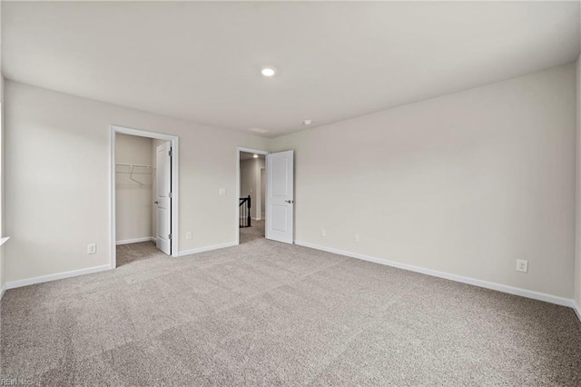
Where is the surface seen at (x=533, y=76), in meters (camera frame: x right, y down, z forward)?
(2.59, -1.24, 2.54)

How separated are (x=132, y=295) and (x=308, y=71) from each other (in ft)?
10.0

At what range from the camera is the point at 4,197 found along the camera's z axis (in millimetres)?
2674

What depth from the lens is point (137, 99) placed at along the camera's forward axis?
10.6 ft

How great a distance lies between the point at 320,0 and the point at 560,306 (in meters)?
3.54

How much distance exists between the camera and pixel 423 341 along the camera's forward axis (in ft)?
6.01

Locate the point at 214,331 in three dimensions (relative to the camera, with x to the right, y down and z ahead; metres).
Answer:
(-0.62, 1.13, 1.95)

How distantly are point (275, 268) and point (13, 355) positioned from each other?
2.52 metres

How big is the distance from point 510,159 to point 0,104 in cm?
557

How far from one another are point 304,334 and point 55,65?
347cm

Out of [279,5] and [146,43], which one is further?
[146,43]

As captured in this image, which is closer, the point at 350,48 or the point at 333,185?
the point at 350,48

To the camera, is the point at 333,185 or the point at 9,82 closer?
the point at 9,82

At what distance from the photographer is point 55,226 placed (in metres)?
3.01

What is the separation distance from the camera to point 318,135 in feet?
15.5

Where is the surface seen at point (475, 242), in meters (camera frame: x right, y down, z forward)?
(2.25, 0.59, 2.90)

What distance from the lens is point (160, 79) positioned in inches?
105

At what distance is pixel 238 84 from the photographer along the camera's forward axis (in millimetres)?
2793

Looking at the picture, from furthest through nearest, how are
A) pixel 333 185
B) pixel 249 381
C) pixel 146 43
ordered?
pixel 333 185
pixel 146 43
pixel 249 381

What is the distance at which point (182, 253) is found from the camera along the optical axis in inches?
164

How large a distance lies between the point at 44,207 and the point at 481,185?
5.33 m

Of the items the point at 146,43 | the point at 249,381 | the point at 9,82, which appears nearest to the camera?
the point at 249,381

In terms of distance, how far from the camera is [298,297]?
2562 mm
